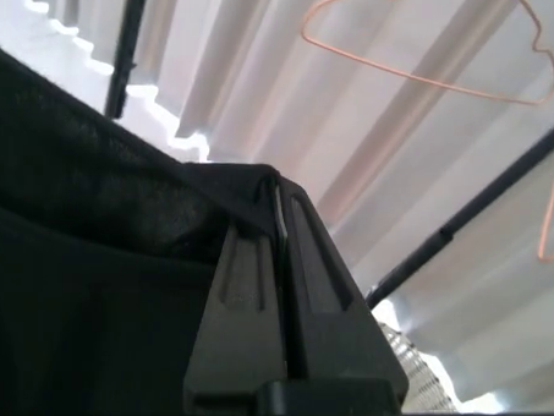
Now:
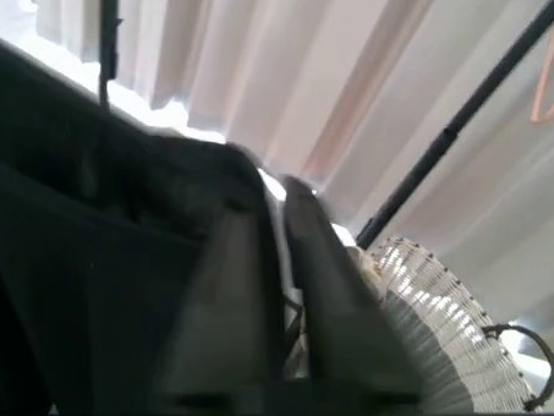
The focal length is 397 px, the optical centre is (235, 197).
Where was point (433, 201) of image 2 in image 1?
[420, 285]
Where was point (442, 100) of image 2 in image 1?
[439, 189]
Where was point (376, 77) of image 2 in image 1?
[377, 155]
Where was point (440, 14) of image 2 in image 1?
[447, 107]
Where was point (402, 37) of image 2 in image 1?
[408, 122]
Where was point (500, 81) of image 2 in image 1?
[502, 192]
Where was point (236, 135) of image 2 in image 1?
hidden
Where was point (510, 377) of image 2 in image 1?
out of view
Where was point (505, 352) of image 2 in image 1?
out of view
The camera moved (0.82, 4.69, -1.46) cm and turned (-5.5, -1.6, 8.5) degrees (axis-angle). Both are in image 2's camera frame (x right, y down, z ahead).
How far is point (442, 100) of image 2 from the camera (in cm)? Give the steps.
In image 1: (439, 189)
Lens distortion: small
With the camera's turn undone = (439, 189) rotated by (5.5, 1.6, -8.5) degrees = (449, 119)
Disparity in y = 119 - 100 = 19 px
Pixels from centre = 119 - 197 = -78 px
Depth = (focal length · move down - pixels from centre · move ahead) / disparity = (397 · 4.69 - (-78) · (-1.46)) / 19 = (1861.93 - 113.88) / 19 = 1748.05 / 19 = 92.0 cm
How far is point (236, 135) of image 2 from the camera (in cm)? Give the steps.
In image 1: hidden, so can't triangulate
Estimated depth ≈ 132.8 cm
